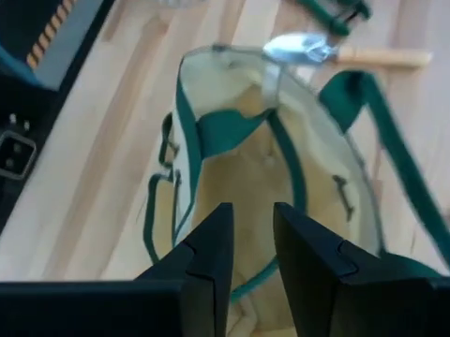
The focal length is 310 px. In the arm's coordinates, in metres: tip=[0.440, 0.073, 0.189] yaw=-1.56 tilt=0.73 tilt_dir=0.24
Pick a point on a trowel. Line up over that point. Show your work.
Trowel: at (307, 49)
Going straight down, the gripper lands at: (282, 257)
Gap right in the image ≈ 0.040 m
Gap up in the image ≈ 0.226 m
Image right, in the arm's axes = (cos(yaw), sin(yaw)) = (cos(-1.56), sin(-1.56)) = (0.011, -1.000)
Image up, in the arm's axes = (-sin(yaw), cos(yaw)) = (1.000, 0.011)
Move = gap right × image right + gap up × image up = 0.040 × (0.011, -1.000) + 0.226 × (1.000, 0.011) = (0.226, -0.038) m
Goal = tip + move = (0.440, 0.073) + (0.226, -0.038) = (0.666, 0.035) m
Distance to move = √(0.226² + (-0.038)²) = 0.229 m
Lined up already (within 0.02 m)? 0.229 ≥ 0.02, so no
